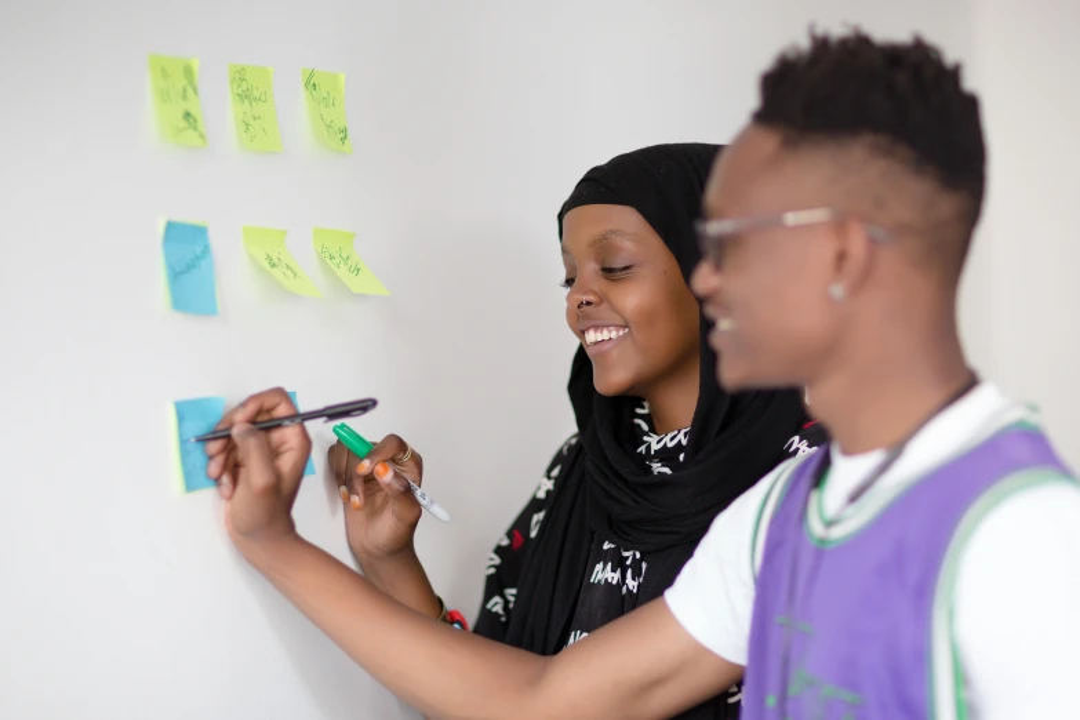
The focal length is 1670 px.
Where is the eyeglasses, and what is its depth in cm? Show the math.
Position in the image: (759, 222)
Endpoints: (698, 236), (887, 232)
Apparent size = sqrt((887 - 698)**2 + (236 - 232)**2) = 189 px
Physical size ~ 14.4 cm
Distance from the camera = focal length * physical size / apparent size = 1670 * 14.4 / 189 = 127.2 cm
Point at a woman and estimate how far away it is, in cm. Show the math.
Position in the image: (618, 437)
Endpoints: (506, 640), (717, 148)
Apparent size = sqrt((717 - 506)**2 + (640 - 148)**2) = 535 px
Physical size ~ 54.7 cm
Distance from the camera = focal length * physical size / apparent size = 1670 * 54.7 / 535 = 170.7 cm
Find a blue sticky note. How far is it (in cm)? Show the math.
Position in the image: (189, 268)
Endpoints: (181, 222), (199, 313)
Apparent size = sqrt((199 - 181)**2 + (313 - 222)**2) = 93 px
Physical size ~ 7.8 cm
Distance from the camera = focal length * physical size / apparent size = 1670 * 7.8 / 93 = 140.1 cm
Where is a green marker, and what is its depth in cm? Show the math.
Position in the image: (363, 453)
Endpoints: (335, 425), (448, 520)
Apparent size = sqrt((448 - 335)**2 + (520 - 425)**2) = 148 px
Physical size ~ 13.5 cm
Distance from the camera = focal length * physical size / apparent size = 1670 * 13.5 / 148 = 152.3 cm
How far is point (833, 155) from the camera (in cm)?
123.3
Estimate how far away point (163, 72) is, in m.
1.380
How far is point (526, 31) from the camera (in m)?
1.832
